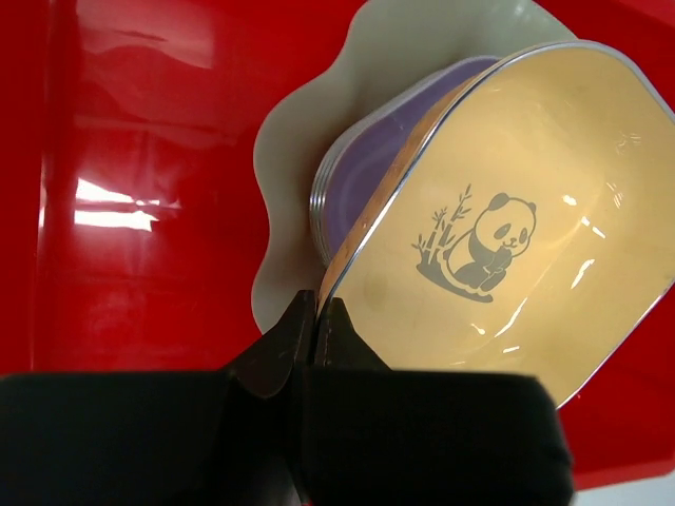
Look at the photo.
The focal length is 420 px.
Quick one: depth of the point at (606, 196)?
18cm
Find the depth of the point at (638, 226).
17cm
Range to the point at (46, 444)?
3cm
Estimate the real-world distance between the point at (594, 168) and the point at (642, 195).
2cm
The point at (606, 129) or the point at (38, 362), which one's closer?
the point at (606, 129)
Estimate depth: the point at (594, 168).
18cm
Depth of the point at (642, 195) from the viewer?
17cm
